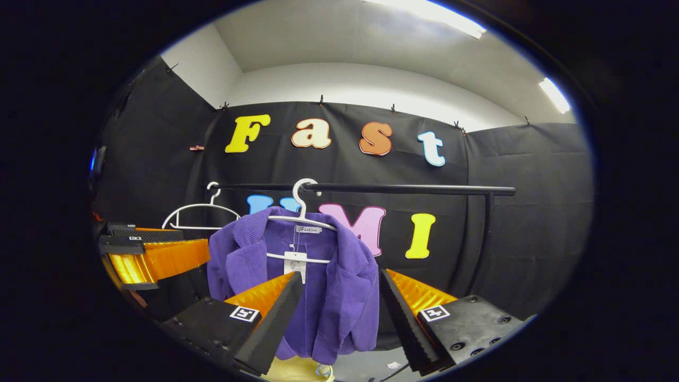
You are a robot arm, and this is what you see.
Tell me how far into the scene the point at (215, 167) sits, measured from the camera.

Looks like 80.1 cm.

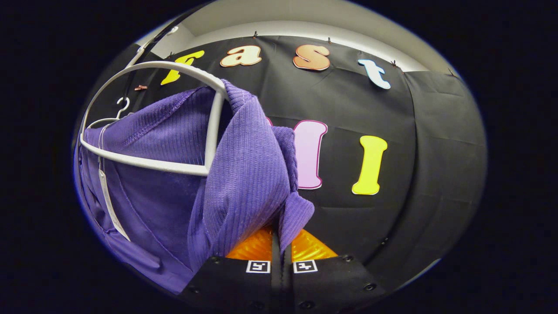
Tell me how far into the scene the point at (330, 112) sits, measured from the camera.

Looks like 48.2 cm.

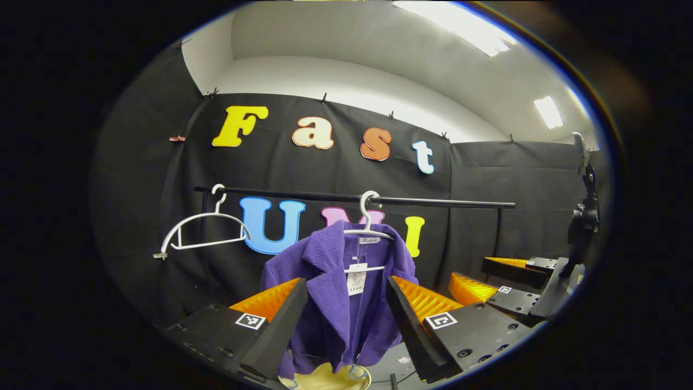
Tell me how far into the scene the point at (248, 304) sits, measured from the camera.

Looks like 8.2 cm.

